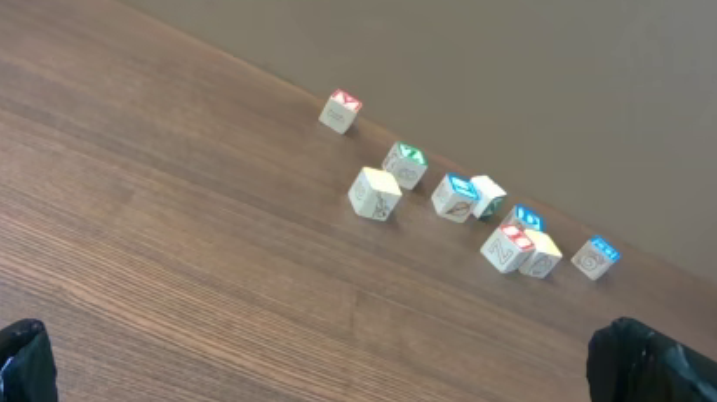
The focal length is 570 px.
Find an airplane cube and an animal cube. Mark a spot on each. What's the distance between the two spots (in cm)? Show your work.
Airplane cube: pixel (456, 194), depth ≈ 52.1 cm
Animal cube: pixel (375, 192), depth ≈ 45.7 cm
Gap across the image ≈ 8.0 cm
Depth gap = 52.1 - 45.7 = 6.4 cm
Distance = √(gap across the image² + depth gap²) = √(8.0² + 6.4²) = 10.2 cm
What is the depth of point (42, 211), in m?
0.319
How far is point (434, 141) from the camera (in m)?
0.649
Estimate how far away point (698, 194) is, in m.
0.655
